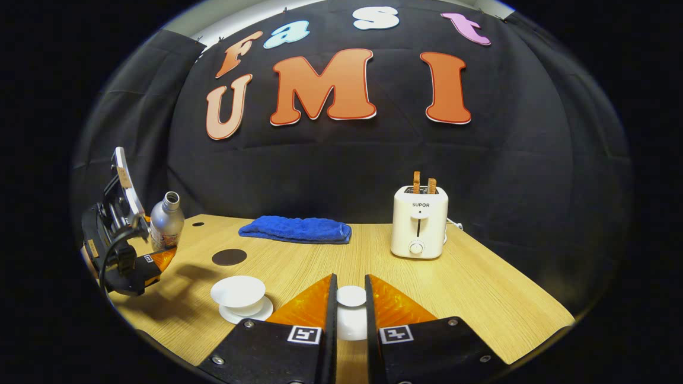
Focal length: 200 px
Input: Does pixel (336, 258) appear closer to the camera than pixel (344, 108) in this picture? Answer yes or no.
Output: Yes
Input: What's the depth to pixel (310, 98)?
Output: 22.1 inches
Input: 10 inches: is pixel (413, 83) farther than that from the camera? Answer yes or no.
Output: Yes
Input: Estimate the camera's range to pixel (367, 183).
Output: 24.1 inches
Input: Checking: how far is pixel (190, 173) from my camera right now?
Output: 29.3 inches
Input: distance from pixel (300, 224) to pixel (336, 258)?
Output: 8.9 inches
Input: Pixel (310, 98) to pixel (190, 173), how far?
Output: 29.2 inches
